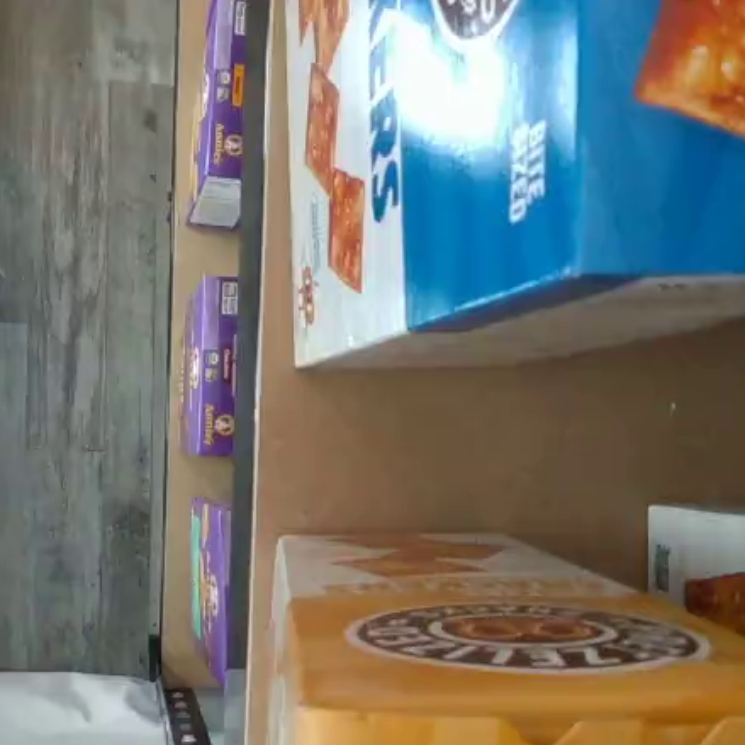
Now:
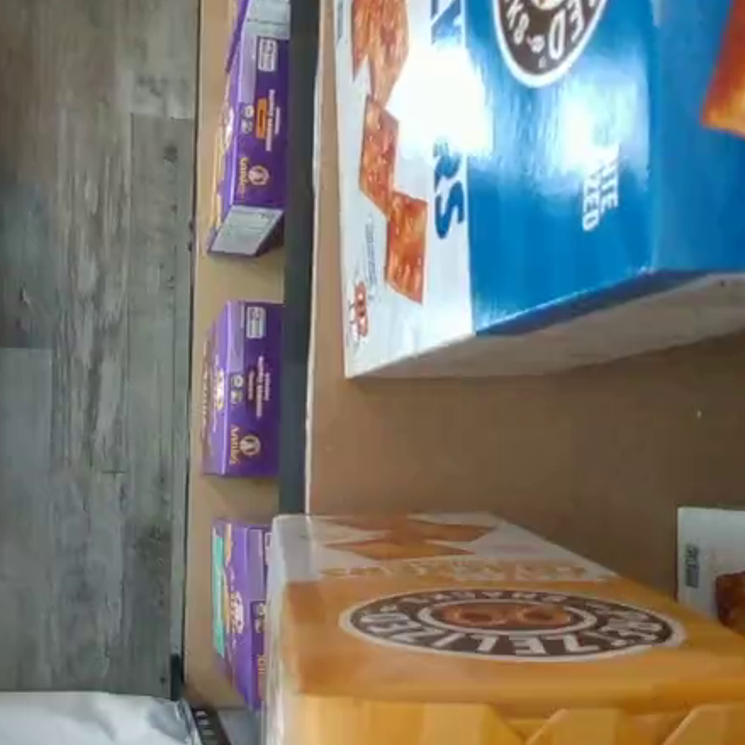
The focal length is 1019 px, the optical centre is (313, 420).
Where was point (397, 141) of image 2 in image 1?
[338, 114]
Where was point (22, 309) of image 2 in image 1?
out of view
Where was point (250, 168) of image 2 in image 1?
[226, 137]
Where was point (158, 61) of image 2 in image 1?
[137, 25]
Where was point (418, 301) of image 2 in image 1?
[358, 290]
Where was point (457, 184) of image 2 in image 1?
[392, 163]
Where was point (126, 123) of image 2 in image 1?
[103, 89]
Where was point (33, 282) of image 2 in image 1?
[7, 254]
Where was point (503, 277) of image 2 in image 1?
[434, 269]
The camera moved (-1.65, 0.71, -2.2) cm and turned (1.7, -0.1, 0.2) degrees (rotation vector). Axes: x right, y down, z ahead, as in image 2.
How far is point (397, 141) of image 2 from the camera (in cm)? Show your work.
Match in image 1: (338, 114)
Lens distortion: small
Corrected for the turn = (338, 114) rotated by (-1.7, 0.1, -0.2) degrees = (339, 147)
Parallax in x = 339 - 397 = -58 px
Pixels from centre = 339 - 313 = 26 px
Depth = (focal length * move right - pixels from centre * move ahead) / parallax = (1019 * (-1.65) - 26 * (-2.2)) / (-58) = (-1681.35 - (-57.2)) / (-58) = -1624.15 / (-58) = 28.0 cm
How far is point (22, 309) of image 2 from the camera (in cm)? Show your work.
Match in image 1: out of view, so can't triangulate
Depth ≈ 103.9 cm
